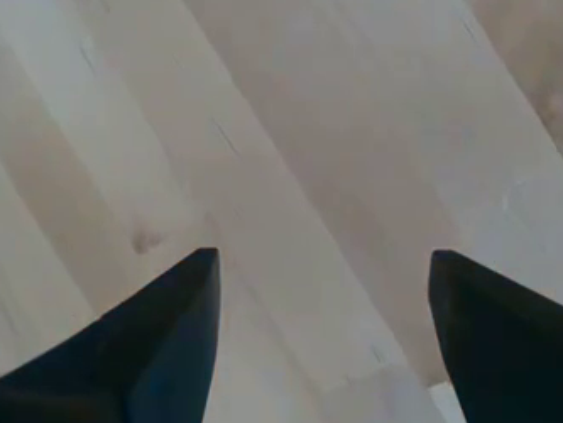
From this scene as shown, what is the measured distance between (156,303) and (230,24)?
173 millimetres

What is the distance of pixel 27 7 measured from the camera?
26.0 centimetres

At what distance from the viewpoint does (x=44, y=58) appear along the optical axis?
0.868 feet

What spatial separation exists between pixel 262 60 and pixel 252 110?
0.071 ft

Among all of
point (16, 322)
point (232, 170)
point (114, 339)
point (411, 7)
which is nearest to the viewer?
point (114, 339)

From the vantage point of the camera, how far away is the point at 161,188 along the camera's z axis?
25.9 cm

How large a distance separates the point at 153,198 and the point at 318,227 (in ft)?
0.272

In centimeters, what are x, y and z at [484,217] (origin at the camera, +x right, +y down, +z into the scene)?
(7.8, 0.2, 21.0)

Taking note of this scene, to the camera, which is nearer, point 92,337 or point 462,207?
point 92,337

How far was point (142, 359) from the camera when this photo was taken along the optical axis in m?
0.063

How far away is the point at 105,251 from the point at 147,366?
0.757ft

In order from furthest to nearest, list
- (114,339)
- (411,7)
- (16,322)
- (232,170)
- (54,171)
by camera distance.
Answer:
(16,322)
(54,171)
(232,170)
(411,7)
(114,339)

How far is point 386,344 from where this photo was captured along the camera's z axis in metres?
0.238

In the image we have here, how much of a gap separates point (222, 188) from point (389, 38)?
9.7 cm

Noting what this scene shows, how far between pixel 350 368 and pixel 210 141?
119mm

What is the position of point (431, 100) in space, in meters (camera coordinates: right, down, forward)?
(0.057, -0.042, 0.205)

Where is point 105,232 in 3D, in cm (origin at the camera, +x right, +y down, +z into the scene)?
(-8.9, 1.0, 27.8)

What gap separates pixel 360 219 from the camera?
8.95 inches

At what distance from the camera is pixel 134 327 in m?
0.071

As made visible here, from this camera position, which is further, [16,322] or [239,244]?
[16,322]

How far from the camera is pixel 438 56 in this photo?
7.88 inches

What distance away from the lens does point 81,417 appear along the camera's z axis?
47 millimetres

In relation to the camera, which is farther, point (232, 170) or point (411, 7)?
point (232, 170)
